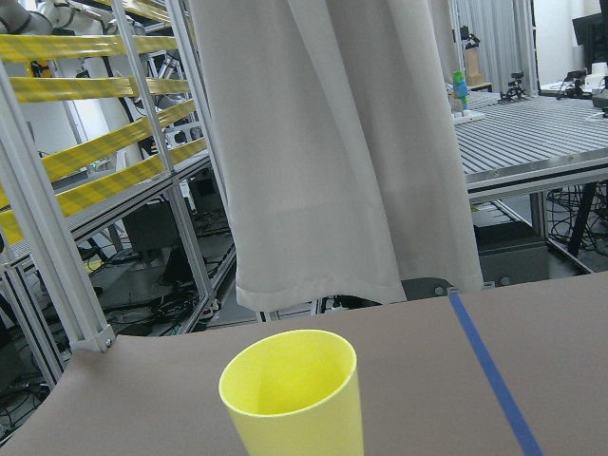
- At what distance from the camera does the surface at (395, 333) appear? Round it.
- Approximately 0.42 m
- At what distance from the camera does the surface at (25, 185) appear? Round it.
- Approximately 0.43 m
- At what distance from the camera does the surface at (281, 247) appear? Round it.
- Approximately 1.05 m
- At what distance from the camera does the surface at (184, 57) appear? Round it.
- Approximately 0.98 m
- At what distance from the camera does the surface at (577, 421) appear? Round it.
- Approximately 0.28 m
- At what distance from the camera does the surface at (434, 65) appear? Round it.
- Approximately 0.83 m
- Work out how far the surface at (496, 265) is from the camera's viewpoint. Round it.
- Approximately 1.27 m
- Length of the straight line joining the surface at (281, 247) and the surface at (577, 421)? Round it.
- Approximately 0.81 m
